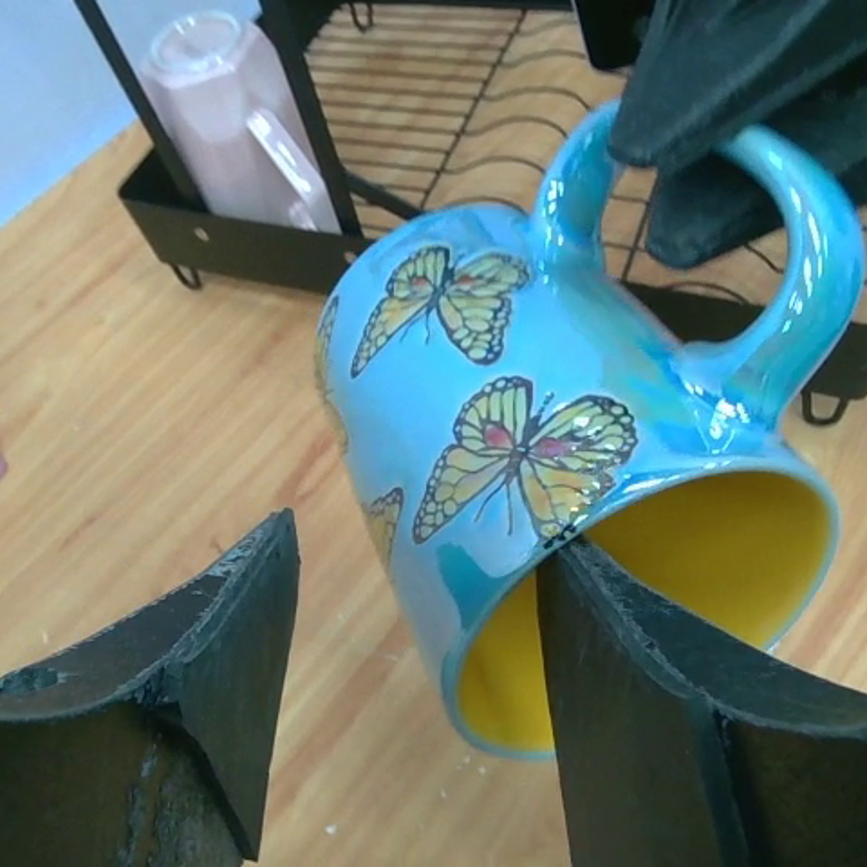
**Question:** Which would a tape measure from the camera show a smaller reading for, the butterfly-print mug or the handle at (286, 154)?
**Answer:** the butterfly-print mug

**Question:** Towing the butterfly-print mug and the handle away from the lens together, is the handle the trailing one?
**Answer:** no

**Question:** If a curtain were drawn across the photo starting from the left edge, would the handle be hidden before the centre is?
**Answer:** yes

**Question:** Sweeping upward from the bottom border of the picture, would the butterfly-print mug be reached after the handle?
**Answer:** no

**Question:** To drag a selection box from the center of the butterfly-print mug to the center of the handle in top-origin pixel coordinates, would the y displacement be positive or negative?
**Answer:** negative

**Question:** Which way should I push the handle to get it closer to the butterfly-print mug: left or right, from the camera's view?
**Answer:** right

